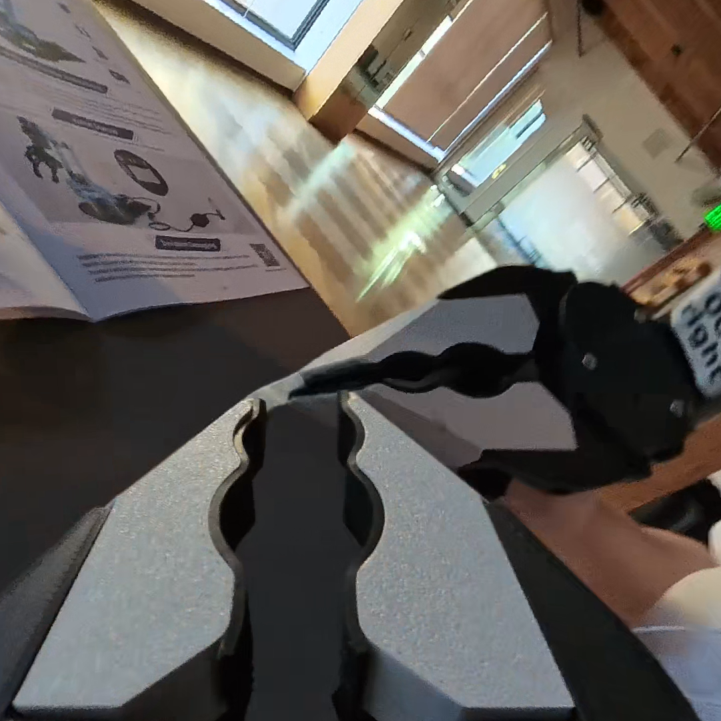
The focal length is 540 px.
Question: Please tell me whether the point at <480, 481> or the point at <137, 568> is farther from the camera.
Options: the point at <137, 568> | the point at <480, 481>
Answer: the point at <480, 481>

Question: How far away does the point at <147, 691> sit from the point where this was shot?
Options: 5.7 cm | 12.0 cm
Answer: 5.7 cm

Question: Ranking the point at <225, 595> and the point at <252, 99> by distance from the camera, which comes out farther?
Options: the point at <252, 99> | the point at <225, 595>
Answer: the point at <252, 99>

